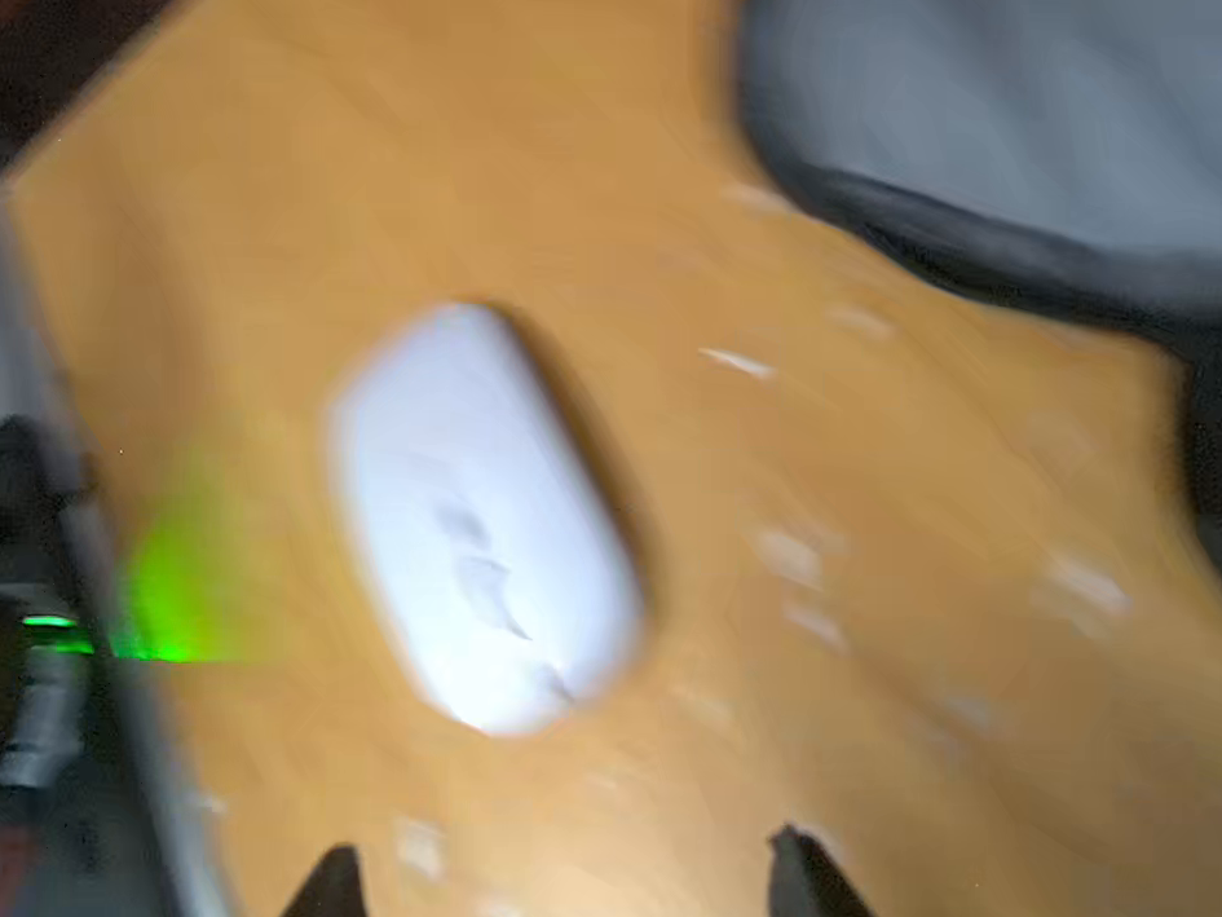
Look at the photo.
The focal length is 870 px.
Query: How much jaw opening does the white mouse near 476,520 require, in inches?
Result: About 2.5 inches.
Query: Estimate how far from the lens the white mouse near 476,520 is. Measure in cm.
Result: About 21.2 centimetres.
